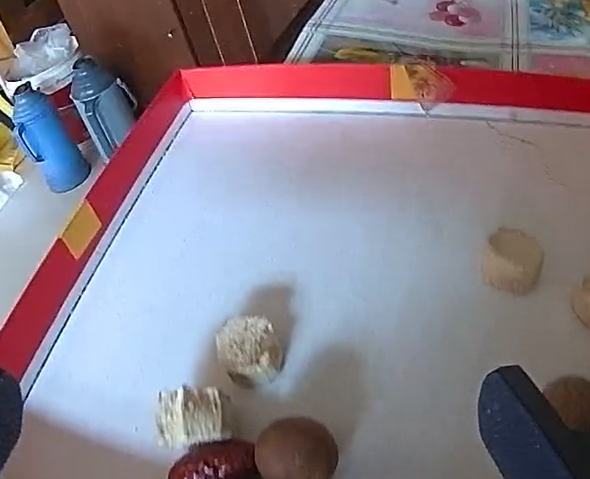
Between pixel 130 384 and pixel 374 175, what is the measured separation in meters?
0.15

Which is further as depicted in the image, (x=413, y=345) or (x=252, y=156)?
(x=252, y=156)

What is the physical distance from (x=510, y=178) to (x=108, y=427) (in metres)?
0.20

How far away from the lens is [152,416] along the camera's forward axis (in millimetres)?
193

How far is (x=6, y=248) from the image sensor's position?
152.7cm

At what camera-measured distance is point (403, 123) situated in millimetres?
285

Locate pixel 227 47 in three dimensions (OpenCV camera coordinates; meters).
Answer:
(-0.192, -0.560, 1.540)

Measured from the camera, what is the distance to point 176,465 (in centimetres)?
16.3

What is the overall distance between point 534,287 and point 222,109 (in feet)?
0.66

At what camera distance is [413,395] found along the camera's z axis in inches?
7.20

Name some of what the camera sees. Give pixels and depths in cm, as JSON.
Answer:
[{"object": "red date", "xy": [210, 468], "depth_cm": 15.7}, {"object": "flowered tablecloth", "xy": [442, 0], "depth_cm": 40.3}, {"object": "brown round longan", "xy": [297, 451], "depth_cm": 15.4}]

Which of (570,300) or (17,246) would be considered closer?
(570,300)

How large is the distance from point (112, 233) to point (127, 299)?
0.144 feet

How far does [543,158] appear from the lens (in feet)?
0.83

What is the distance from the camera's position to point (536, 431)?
0.08m

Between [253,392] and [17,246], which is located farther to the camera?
[17,246]

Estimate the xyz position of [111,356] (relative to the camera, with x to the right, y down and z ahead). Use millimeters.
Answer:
(-74, 48, 214)

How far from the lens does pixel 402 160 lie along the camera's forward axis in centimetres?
26.7
